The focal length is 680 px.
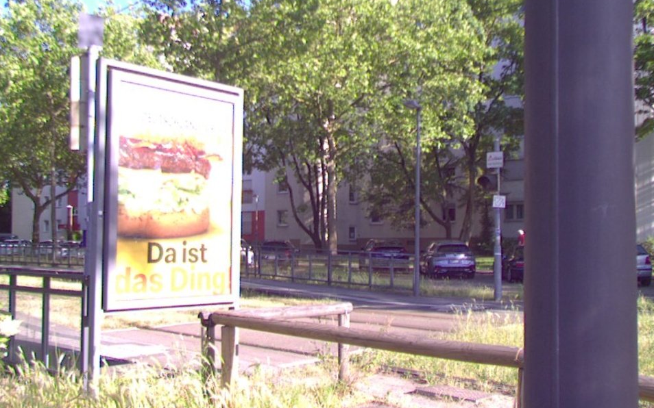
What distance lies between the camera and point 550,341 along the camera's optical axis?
27.8ft

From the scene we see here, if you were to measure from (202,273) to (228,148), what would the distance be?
113cm

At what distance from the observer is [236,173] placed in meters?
6.24

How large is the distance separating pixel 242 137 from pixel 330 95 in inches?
881

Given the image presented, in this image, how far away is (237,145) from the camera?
247 inches

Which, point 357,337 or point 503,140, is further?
point 503,140

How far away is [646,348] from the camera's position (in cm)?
797

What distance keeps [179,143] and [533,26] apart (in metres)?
4.17

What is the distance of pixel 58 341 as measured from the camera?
903 centimetres

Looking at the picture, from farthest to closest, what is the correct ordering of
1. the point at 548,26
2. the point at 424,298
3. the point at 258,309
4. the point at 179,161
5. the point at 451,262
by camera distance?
the point at 451,262 > the point at 424,298 > the point at 179,161 > the point at 258,309 > the point at 548,26

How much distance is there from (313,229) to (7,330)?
4493 centimetres

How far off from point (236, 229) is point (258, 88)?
2119 centimetres

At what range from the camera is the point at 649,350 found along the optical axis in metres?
7.69

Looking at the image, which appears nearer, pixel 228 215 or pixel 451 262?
pixel 228 215

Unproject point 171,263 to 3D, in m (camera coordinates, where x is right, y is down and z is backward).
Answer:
(-1.30, 0.49, -5.72)

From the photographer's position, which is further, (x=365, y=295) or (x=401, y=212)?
(x=401, y=212)

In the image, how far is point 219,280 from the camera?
609 cm

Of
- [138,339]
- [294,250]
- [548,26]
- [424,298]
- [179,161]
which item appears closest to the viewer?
[548,26]

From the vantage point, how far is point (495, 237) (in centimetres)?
4675

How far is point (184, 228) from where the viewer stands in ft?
19.2

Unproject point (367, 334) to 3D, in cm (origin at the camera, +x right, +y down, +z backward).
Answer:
(58, 186, -996)

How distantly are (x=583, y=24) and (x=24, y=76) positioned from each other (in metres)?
30.4

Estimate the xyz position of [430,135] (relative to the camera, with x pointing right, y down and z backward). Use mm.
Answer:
(5231, -3382, -34846)
